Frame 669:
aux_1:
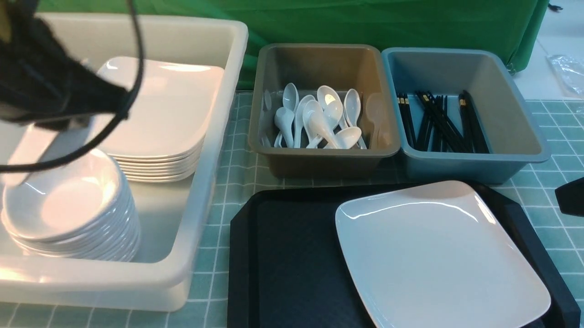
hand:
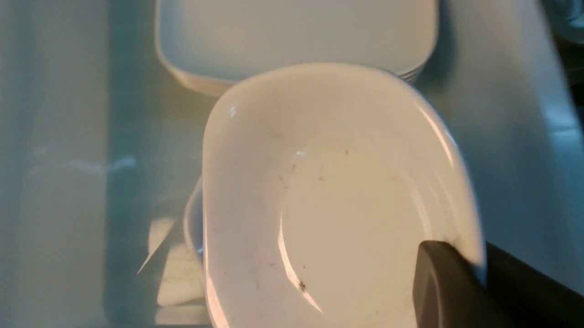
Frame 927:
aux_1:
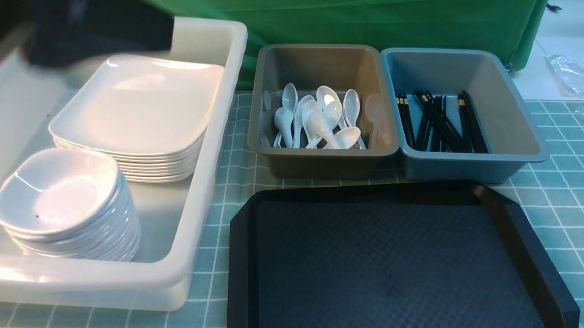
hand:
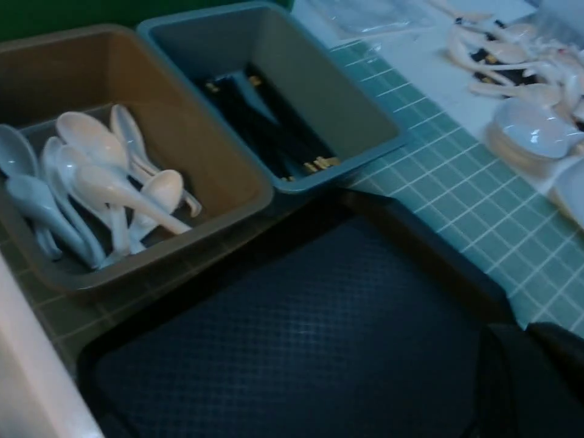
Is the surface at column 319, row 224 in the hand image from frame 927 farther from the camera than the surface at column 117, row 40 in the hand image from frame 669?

yes

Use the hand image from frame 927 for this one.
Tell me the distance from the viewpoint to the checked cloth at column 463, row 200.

approx. 30.3 inches

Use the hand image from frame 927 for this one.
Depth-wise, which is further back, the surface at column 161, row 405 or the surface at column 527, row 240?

the surface at column 527, row 240

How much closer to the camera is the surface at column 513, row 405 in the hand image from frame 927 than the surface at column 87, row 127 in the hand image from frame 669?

13.2 inches

